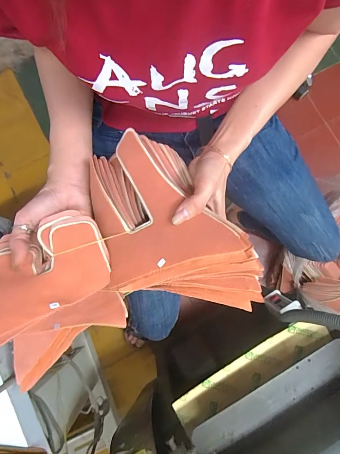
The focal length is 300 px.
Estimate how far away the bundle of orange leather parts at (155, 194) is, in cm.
33.5
